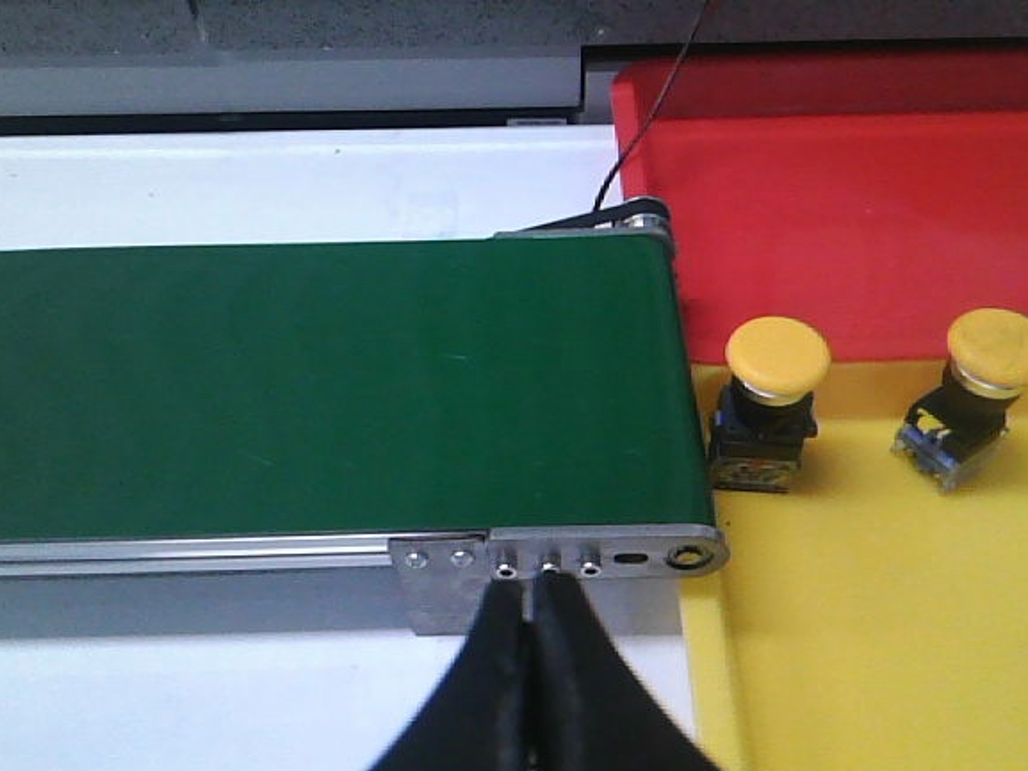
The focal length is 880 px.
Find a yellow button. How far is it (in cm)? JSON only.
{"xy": [775, 355], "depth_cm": 32.7}
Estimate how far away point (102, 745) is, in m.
0.32
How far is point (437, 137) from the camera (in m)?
0.56
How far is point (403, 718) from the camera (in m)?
0.32
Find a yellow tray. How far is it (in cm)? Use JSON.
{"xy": [895, 641], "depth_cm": 33.4}
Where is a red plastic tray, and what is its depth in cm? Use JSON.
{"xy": [872, 196], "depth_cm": 50.8}
